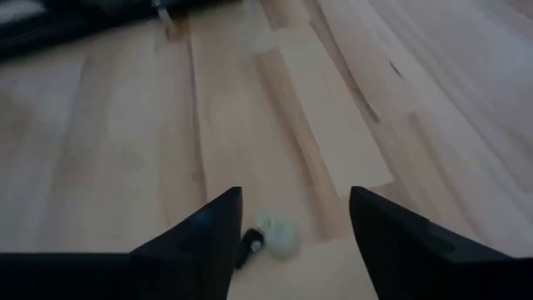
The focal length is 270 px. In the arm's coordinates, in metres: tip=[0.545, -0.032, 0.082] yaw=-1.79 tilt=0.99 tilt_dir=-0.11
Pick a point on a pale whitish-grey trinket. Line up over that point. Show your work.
Pale whitish-grey trinket: at (279, 235)
Spot straight below the gripper: (305, 252)
Offset right in the image ≈ -0.015 m
Offset up in the image ≈ 0.007 m
Image right, in the arm's axes = (cos(yaw), sin(yaw)) = (cos(-1.79), sin(-1.79)) = (-0.217, -0.976)
Image up, in the arm's axes = (-sin(yaw), cos(yaw)) = (0.976, -0.217)
Move = offset right × image right + offset up × image up = -0.015 × (-0.217, -0.976) + 0.007 × (0.976, -0.217) = (0.010, 0.013) m
Goal = tip + move = (0.545, -0.032) + (0.010, 0.013) = (0.555, -0.019) m
Distance to move = √(0.010² + 0.013²) = 0.016 m
Lined up to begin with (within 0.02 m)? 0.016 < 0.02, so yes
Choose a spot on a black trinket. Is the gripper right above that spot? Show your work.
Black trinket: at (250, 242)
Spot straight below the gripper: (305, 252)
Offset right in the image ≈ -0.034 m
Offset up in the image ≈ 0.005 m
Image right, in the arm's axes = (cos(yaw), sin(yaw)) = (cos(-1.79), sin(-1.79)) = (-0.217, -0.976)
Image up, in the arm's axes = (-sin(yaw), cos(yaw)) = (0.976, -0.217)
Move = offset right × image right + offset up × image up = -0.034 × (-0.217, -0.976) + 0.005 × (0.976, -0.217) = (0.012, 0.032) m
Goal = tip + move = (0.545, -0.032) + (0.012, 0.032) = (0.557, 0.000) m
Distance to move = √(0.012² + 0.032²) = 0.034 m
Lined up (within 0.02 m)? 0.034 ≥ 0.02, so no
